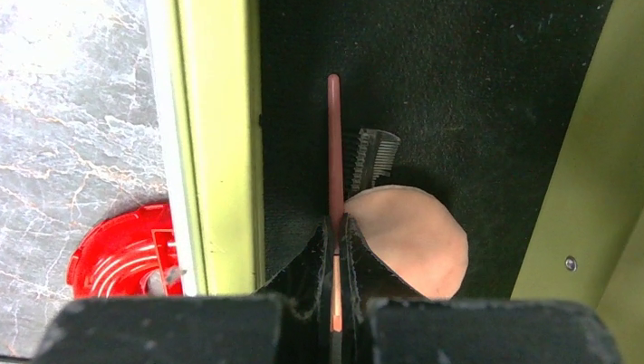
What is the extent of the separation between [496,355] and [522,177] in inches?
6.04

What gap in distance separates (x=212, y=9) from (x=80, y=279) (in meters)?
0.153

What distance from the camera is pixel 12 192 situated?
0.160m

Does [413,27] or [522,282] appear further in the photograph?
[522,282]

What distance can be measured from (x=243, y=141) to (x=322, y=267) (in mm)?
35

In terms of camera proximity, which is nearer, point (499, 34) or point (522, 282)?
point (499, 34)

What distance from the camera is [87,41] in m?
0.139

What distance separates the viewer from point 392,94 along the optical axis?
0.140m

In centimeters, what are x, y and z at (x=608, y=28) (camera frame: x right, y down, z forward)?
(10.5, -5.6, 13.6)

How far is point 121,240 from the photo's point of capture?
163 millimetres

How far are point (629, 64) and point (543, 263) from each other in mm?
89

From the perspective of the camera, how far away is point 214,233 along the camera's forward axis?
90 mm

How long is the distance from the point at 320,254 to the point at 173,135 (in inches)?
1.84

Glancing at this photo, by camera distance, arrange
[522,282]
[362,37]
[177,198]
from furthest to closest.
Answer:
[522,282] > [362,37] > [177,198]

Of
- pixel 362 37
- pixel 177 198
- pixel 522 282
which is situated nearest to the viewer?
pixel 177 198

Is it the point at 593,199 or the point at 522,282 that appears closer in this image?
the point at 593,199

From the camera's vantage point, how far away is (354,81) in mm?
136

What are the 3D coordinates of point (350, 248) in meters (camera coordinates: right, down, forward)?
(0.008, 0.018, 0.106)

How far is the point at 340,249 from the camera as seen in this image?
112mm

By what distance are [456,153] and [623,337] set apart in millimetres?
80

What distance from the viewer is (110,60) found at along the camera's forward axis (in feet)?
0.468

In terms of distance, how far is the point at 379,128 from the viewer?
14.5cm

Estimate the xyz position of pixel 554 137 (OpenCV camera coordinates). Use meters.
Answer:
(0.097, -0.019, 0.157)
